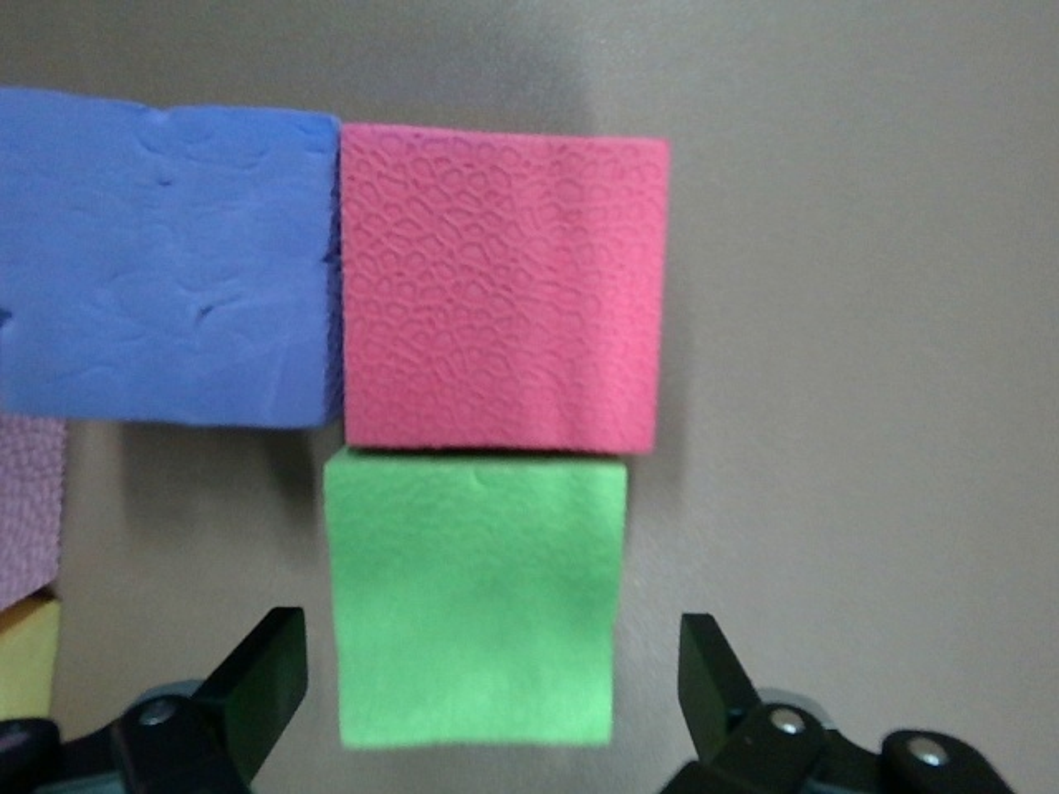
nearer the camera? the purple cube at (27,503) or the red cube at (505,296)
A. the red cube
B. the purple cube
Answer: A
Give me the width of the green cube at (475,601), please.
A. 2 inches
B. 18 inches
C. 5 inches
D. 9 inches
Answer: A
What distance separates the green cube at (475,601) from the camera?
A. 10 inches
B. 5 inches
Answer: B
